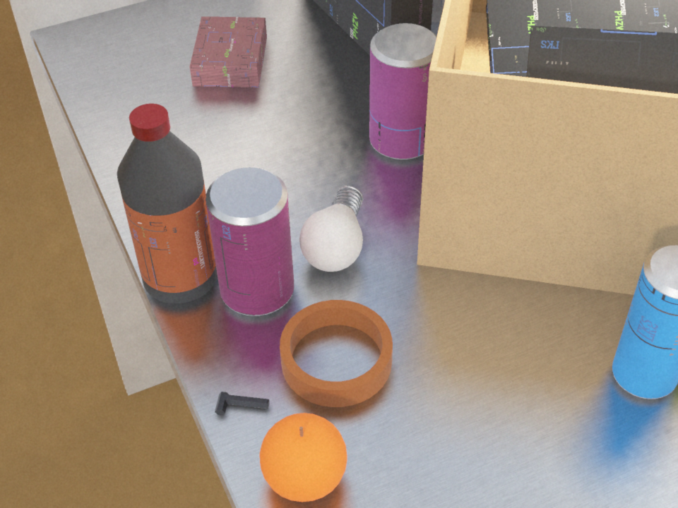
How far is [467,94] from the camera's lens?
30.53 inches

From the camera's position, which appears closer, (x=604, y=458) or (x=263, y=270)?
(x=604, y=458)

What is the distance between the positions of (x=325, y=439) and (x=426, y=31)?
41.9 centimetres

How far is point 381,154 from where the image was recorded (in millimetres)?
1023

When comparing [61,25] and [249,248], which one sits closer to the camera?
[249,248]

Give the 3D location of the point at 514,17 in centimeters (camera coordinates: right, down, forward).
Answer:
(16.1, -21.7, 94.0)

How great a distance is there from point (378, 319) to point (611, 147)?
234 millimetres

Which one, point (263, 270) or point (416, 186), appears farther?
point (416, 186)

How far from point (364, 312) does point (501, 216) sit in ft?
0.46

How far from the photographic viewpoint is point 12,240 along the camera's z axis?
1.96 m

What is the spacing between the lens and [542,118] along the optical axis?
778mm

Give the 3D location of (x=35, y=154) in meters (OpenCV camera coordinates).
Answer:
(-0.630, -0.206, 2.125)

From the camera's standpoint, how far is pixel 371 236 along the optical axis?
95.3 centimetres

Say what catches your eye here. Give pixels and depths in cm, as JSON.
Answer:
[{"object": "box", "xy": [229, 52], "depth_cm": 109.9}, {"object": "bottle", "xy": [167, 209], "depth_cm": 81.6}]

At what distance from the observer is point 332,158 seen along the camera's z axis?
1026 mm

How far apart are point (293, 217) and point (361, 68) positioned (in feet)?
0.78

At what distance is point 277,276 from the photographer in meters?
0.86

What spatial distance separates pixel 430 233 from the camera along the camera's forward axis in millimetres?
895
